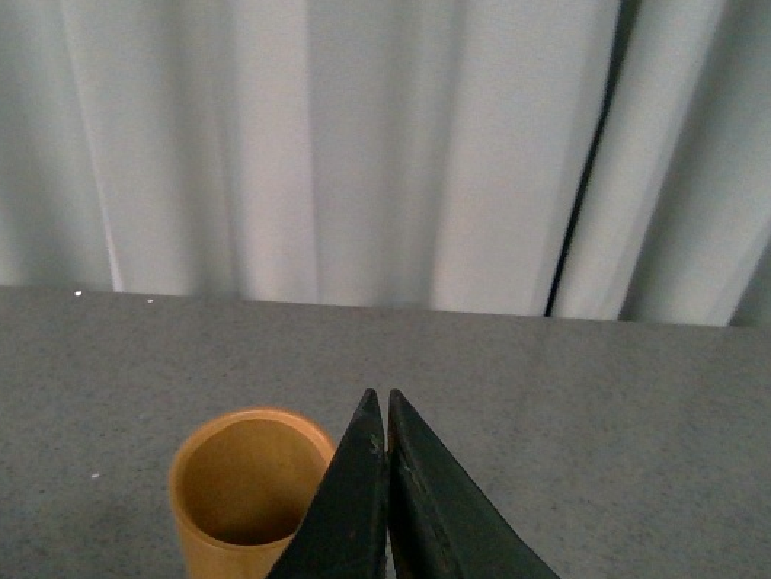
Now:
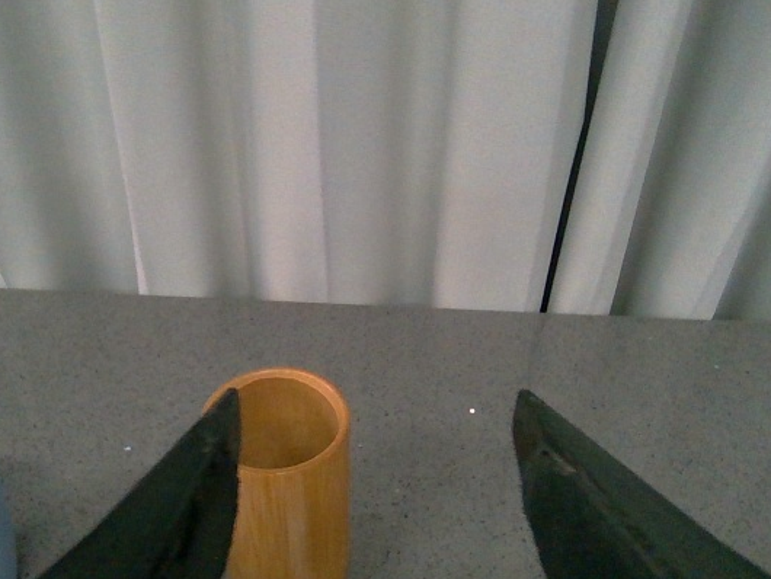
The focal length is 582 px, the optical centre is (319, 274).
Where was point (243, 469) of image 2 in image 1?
[214, 544]
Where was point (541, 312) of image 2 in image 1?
[546, 316]
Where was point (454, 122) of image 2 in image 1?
[460, 113]
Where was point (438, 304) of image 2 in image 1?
[437, 307]
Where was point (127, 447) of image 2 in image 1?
[95, 473]
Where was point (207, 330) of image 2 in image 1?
[186, 335]
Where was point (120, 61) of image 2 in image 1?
[85, 38]
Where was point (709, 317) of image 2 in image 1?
[724, 324]
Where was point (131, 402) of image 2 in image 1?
[101, 419]
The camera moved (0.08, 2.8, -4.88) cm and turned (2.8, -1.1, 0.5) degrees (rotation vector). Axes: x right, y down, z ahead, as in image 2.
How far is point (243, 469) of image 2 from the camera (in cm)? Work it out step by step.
Match in image 1: (214, 544)
Lens distortion: small
Without the rotation = (214, 544) rotated by (-2.8, 1.1, -0.5) degrees = (226, 579)
Shift in y = 579 - 469 = 110 px
Pixels from centre = 579 - 274 = 305 px
Depth = (focal length * move down - pixels from centre * move ahead) / shift = (582 * 2.8 - 305 * (-4.88)) / 110 = (1629.6 - (-1488.4)) / 110 = 3118 / 110 = 28.3 cm
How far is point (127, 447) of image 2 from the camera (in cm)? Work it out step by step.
Match in image 1: (95, 473)
Lens distortion: small
Without the rotation = (95, 473) rotated by (-2.8, 1.1, -0.5) degrees = (106, 506)
Shift in y = 506 - 447 = 59 px
Pixels from centre = 506 - 274 = 232 px
Depth = (focal length * move down - pixels from centre * move ahead) / shift = (582 * 2.8 - 232 * (-4.88)) / 59 = (1629.6 - (-1132.16)) / 59 = 2761.76 / 59 = 46.8 cm
